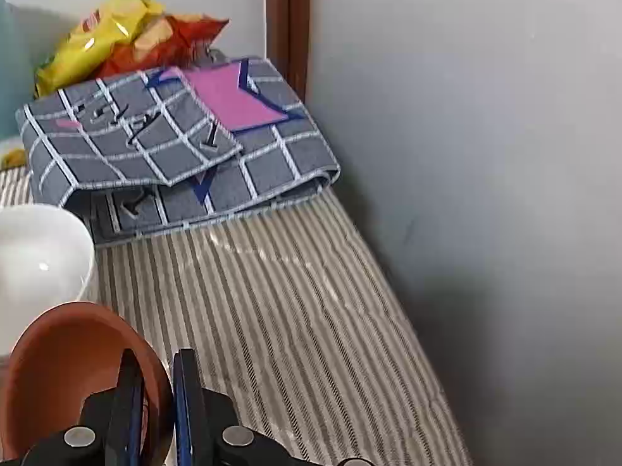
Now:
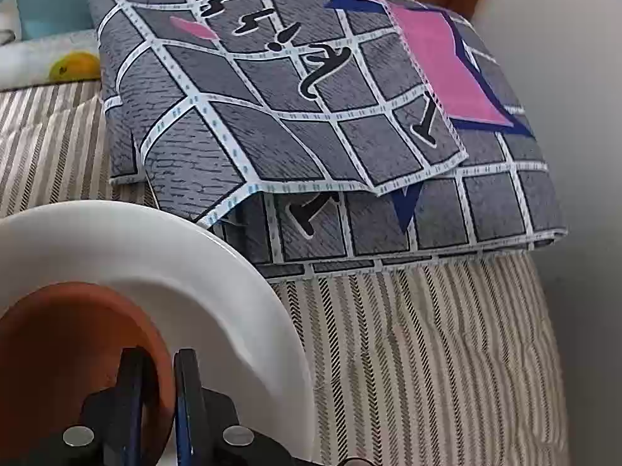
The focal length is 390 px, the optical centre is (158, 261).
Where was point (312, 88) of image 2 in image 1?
[135, 140]
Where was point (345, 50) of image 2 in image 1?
[157, 112]
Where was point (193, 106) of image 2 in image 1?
[55, 162]
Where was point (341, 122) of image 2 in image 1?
[151, 154]
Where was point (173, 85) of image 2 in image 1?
[49, 155]
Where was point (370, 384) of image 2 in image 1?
[180, 284]
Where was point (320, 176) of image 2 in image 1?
[118, 178]
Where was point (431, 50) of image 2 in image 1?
[219, 92]
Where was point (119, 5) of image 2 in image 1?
[28, 118]
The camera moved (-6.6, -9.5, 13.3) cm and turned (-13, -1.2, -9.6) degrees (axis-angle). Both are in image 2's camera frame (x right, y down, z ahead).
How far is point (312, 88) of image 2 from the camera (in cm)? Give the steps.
In image 1: (135, 140)
Lens distortion: too large to triangulate
Depth ≈ 16.8 cm
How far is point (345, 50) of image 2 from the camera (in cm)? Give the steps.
In image 1: (157, 112)
Lens distortion: too large to triangulate
Depth ≈ 17.0 cm
